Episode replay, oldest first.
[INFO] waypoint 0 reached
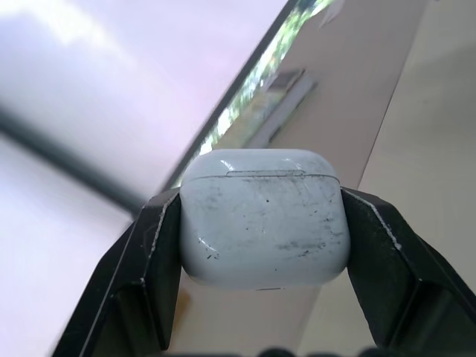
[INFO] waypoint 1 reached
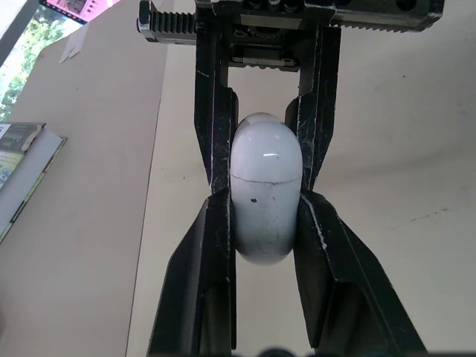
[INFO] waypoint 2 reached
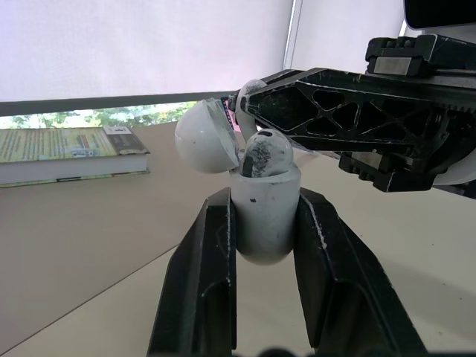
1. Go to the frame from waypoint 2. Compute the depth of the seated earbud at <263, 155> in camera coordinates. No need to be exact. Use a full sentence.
The scene depth at the seated earbud at <263, 155> is 3 inches.
